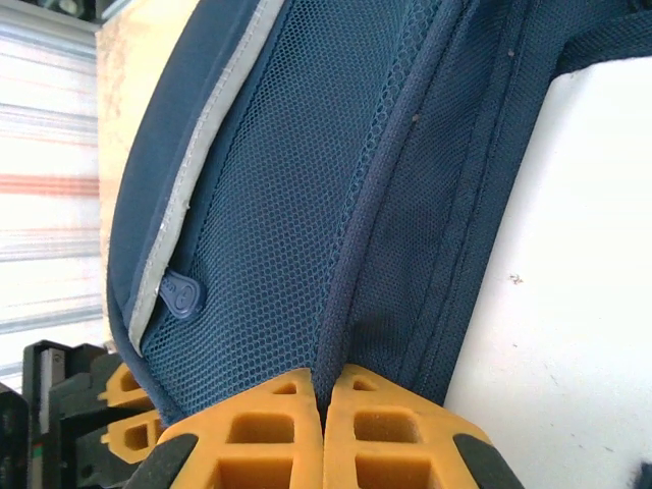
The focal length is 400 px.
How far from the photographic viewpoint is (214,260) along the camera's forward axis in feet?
0.385

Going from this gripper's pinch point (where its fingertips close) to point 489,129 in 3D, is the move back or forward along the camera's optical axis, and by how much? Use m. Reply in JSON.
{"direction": "forward", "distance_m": 0.030}

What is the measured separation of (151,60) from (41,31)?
10.24 inches

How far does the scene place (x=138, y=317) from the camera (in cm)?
12.8

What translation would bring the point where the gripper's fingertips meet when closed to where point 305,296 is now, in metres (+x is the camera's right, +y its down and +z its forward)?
(-0.005, -0.020, 0.011)

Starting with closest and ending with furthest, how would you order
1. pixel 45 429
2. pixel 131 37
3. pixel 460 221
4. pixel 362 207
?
1. pixel 362 207
2. pixel 460 221
3. pixel 45 429
4. pixel 131 37

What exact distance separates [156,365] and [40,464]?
0.356ft

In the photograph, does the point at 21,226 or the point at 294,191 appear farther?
the point at 21,226

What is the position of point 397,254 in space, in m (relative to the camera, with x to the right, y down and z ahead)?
(0.019, 0.003, 0.105)

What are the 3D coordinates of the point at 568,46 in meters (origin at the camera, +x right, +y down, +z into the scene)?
(0.079, -0.063, 0.128)

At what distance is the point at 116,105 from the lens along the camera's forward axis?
585mm

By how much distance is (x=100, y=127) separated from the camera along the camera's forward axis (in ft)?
2.096

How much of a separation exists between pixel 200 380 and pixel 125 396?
0.337 ft

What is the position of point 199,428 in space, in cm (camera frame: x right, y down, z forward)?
(-2.0, 3.1, 6.5)

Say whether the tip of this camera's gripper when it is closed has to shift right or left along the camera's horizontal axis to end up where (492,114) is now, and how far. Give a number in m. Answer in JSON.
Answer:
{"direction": "right", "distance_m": 0.051}

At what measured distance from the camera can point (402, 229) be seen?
10.5 cm

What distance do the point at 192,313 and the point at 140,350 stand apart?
0.028m

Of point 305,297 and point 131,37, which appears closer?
point 305,297

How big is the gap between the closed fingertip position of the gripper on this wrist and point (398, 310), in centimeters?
2.9

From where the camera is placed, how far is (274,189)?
114mm

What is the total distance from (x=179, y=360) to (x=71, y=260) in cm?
67.0

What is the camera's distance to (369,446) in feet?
0.198

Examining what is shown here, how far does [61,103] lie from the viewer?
2.085 ft

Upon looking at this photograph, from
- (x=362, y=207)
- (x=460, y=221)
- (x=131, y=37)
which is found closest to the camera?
(x=362, y=207)

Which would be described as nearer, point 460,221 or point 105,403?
point 460,221

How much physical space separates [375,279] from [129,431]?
15.0 cm

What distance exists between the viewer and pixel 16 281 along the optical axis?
61.9cm
